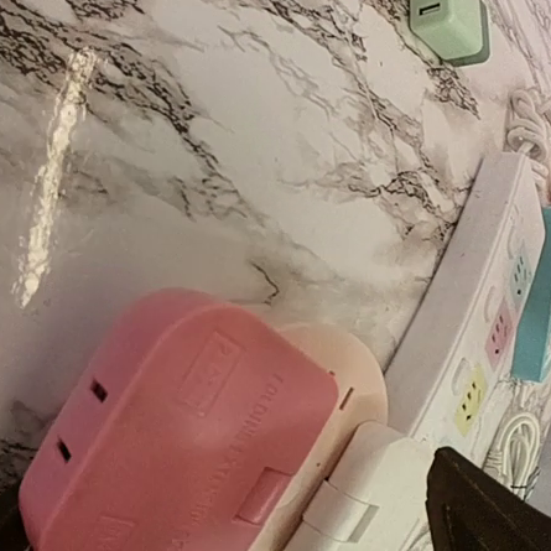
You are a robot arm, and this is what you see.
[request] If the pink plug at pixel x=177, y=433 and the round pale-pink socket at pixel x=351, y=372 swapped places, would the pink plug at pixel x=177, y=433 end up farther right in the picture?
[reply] yes
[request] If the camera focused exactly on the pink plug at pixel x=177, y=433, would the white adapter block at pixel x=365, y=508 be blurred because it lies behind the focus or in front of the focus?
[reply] behind the focus
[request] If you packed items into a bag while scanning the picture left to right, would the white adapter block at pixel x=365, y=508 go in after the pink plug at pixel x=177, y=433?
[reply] yes
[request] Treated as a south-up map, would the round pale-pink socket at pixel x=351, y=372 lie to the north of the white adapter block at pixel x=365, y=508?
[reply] no
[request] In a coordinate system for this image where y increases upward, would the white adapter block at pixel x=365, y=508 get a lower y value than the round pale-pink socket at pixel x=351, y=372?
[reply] yes
